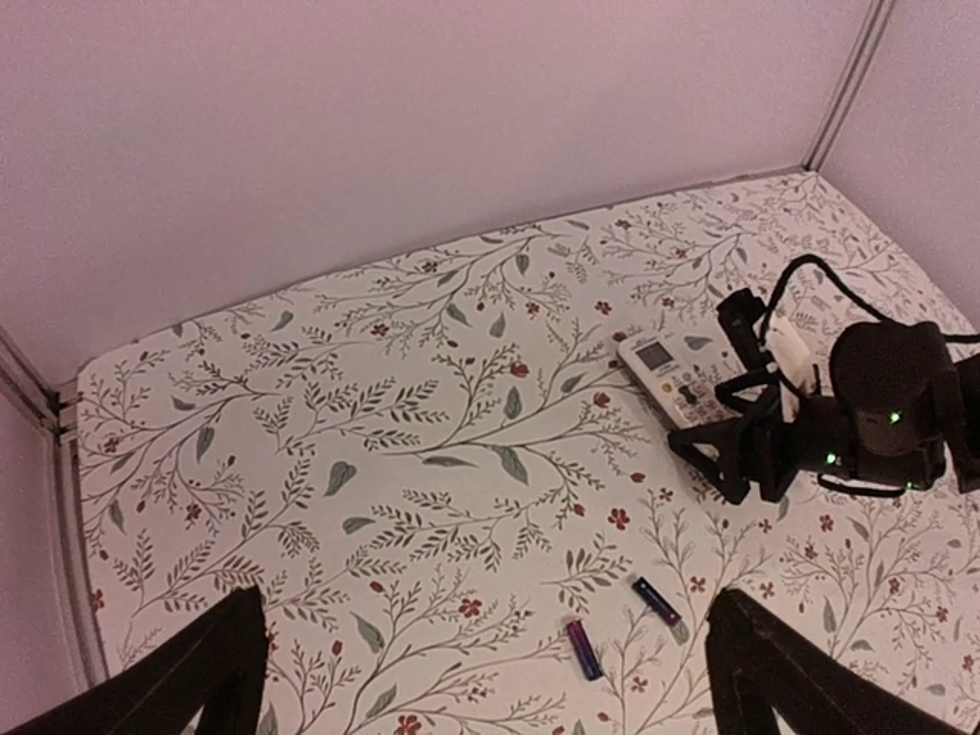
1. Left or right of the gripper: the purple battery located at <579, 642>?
right
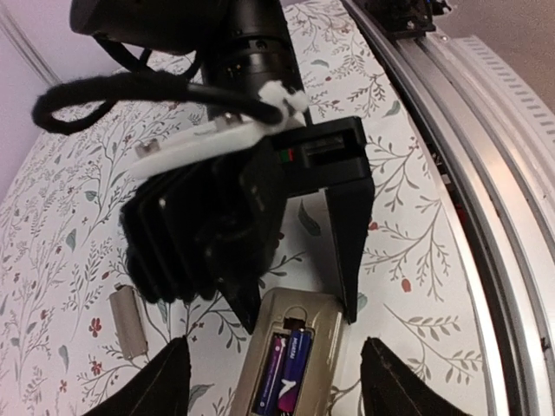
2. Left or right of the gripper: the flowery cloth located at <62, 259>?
left
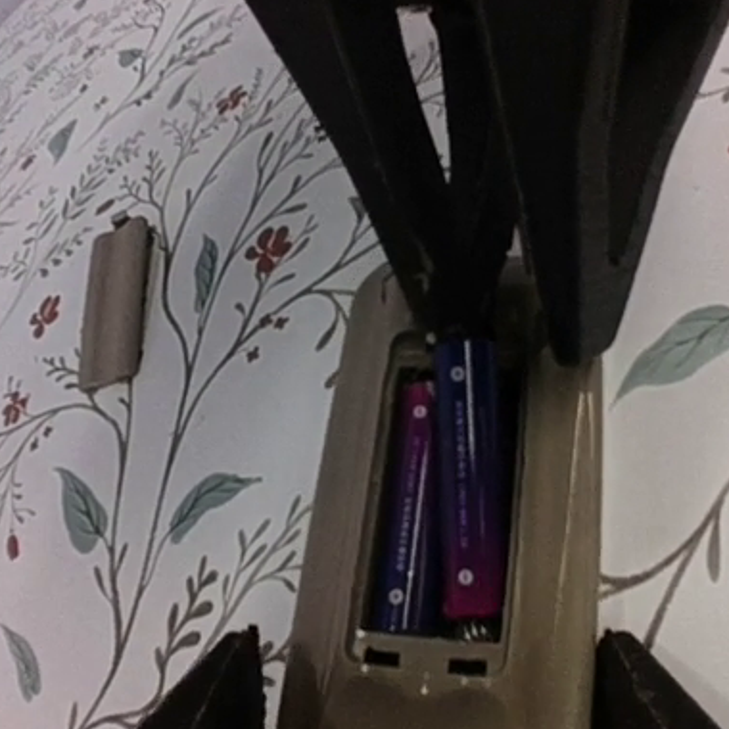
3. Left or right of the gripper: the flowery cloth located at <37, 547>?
left
